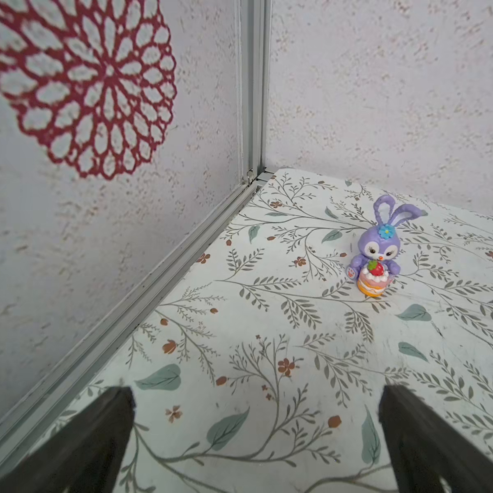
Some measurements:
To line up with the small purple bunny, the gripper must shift right.
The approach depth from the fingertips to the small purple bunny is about 0.152 m.
